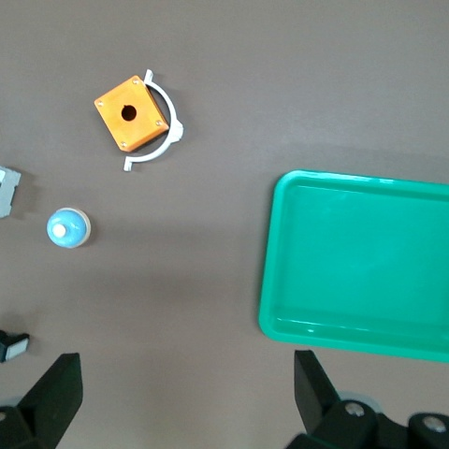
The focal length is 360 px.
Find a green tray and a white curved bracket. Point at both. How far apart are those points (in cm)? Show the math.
Green tray: pixel (381, 266), depth ≈ 56.0 cm
White curved bracket: pixel (175, 133), depth ≈ 54.2 cm
Difference in the image plane ≈ 37.6 cm
Depth difference = 56.0 - 54.2 = 1.8 cm
Total distance = √(difference in the image plane² + depth difference²) = √(37.6² + 1.8²) = 37.6 cm
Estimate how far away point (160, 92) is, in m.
0.53
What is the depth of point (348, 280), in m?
0.57
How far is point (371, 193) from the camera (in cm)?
54.3
